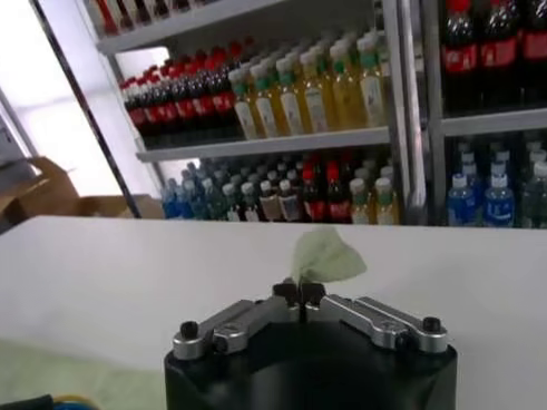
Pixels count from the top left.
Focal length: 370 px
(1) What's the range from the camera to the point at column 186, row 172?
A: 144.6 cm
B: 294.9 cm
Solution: A
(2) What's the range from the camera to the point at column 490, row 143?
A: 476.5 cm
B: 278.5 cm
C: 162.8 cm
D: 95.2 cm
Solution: D
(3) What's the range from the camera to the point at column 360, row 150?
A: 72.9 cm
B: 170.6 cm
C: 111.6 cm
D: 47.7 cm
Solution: C
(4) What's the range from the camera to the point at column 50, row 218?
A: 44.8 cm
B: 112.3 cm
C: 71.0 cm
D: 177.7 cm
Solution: C
